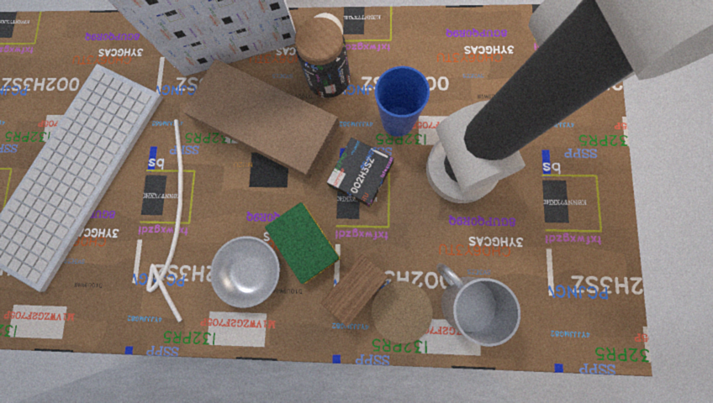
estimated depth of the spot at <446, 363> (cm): 55.0
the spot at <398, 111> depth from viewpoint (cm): 61.6
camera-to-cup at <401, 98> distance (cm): 59.2
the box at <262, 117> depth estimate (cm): 59.5
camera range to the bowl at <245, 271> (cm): 58.5
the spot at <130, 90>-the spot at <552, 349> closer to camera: spot at <552, 349>
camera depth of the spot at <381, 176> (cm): 57.2
